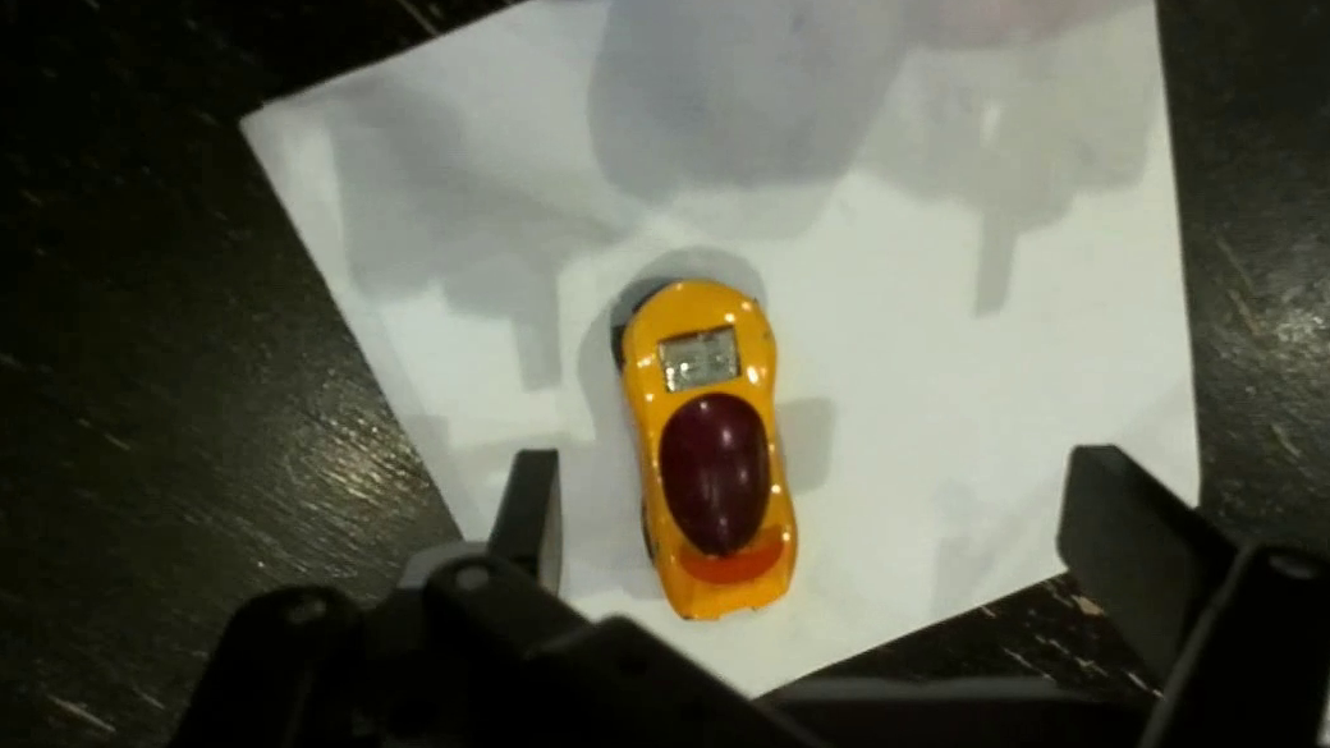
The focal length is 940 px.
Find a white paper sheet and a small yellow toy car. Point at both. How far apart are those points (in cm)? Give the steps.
White paper sheet: at (964, 287), depth ~ 19.8 cm
Small yellow toy car: at (715, 454), depth ~ 18.3 cm
Gap across the image ~ 6.4 cm
Depth gap = 19.8 - 18.3 = 1.5 cm
Distance = sqrt(gap across the image**2 + depth gap**2) = sqrt(6.4**2 + 1.5**2) = 6.6 cm
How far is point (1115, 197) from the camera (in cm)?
19.6
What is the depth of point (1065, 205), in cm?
19.5
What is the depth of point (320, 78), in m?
0.16
